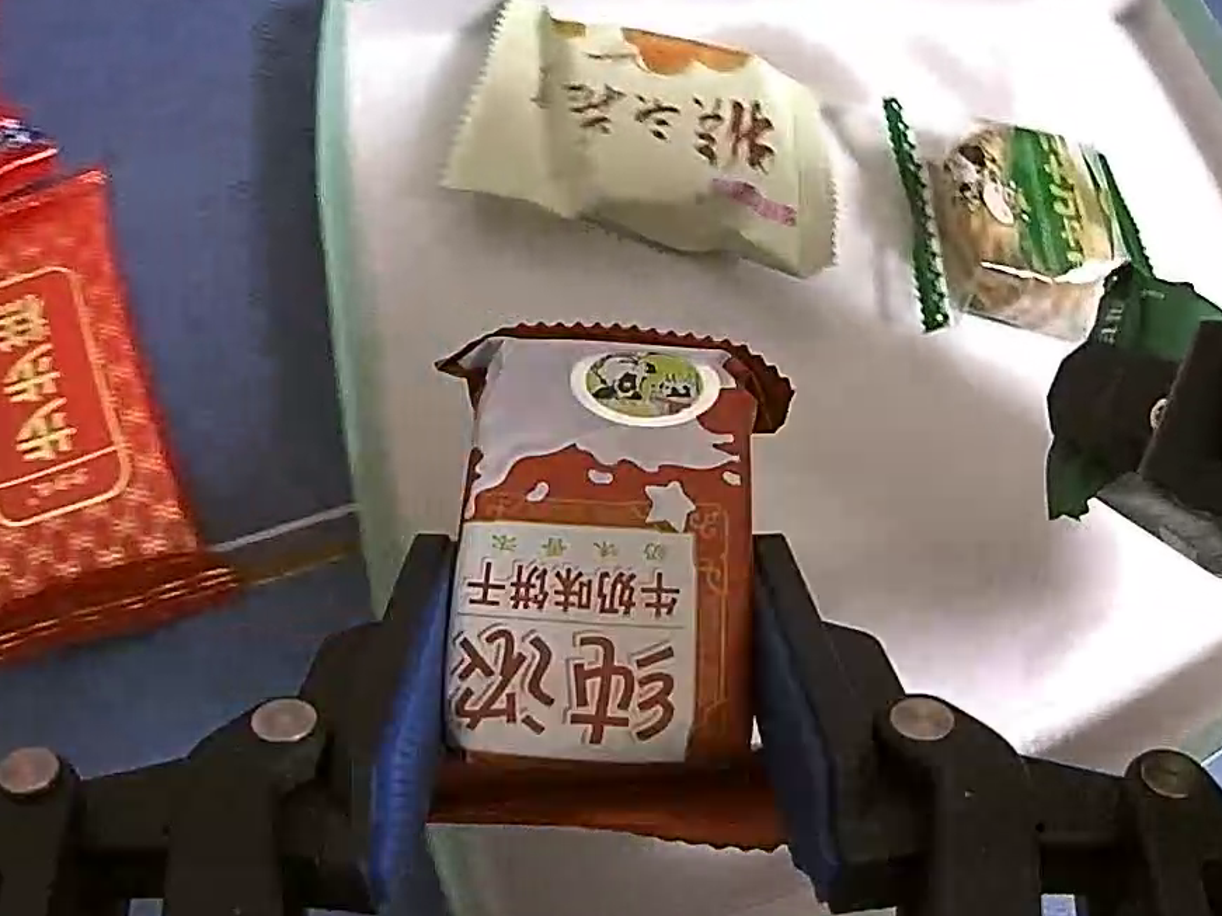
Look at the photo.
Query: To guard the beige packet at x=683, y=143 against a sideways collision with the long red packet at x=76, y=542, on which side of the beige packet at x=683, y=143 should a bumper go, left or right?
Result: Left
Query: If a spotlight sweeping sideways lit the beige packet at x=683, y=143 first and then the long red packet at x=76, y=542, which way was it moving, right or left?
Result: Left
